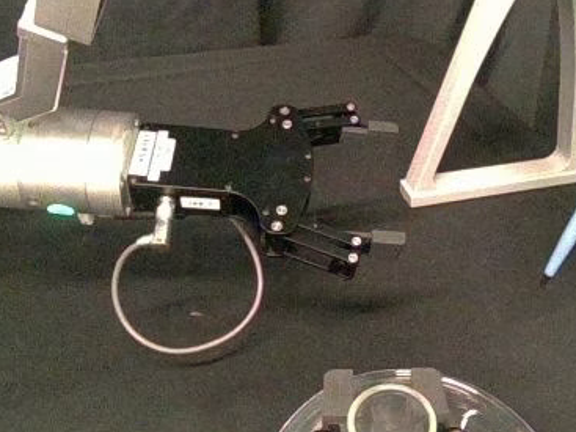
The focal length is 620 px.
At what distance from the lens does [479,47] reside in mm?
428

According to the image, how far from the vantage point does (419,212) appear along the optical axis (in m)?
0.493

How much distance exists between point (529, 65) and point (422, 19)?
0.159 m

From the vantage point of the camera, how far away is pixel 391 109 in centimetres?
63.1

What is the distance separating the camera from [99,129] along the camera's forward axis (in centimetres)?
32.6

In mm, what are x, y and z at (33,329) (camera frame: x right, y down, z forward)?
(-158, 70, 399)

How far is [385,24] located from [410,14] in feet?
0.113

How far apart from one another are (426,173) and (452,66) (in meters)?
0.087

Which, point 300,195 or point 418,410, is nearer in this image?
point 418,410

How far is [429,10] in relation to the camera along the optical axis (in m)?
0.770

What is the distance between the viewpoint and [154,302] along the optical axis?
0.415m

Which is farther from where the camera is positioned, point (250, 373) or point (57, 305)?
point (57, 305)

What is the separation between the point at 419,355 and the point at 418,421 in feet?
0.800

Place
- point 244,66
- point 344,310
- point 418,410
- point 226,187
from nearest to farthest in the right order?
point 418,410 < point 226,187 < point 344,310 < point 244,66

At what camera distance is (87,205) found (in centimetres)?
33.3

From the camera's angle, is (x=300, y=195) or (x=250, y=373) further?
(x=250, y=373)

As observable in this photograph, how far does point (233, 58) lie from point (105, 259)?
35.9cm

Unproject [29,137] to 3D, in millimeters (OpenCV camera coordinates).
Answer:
(-129, -40, 318)

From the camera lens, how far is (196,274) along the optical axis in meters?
0.436

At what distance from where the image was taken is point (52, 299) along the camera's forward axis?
419 mm

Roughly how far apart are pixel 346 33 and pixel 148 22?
243mm

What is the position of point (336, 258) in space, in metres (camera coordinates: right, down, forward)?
(0.027, 0.023, 0.333)

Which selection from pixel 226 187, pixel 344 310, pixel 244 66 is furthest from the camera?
pixel 244 66
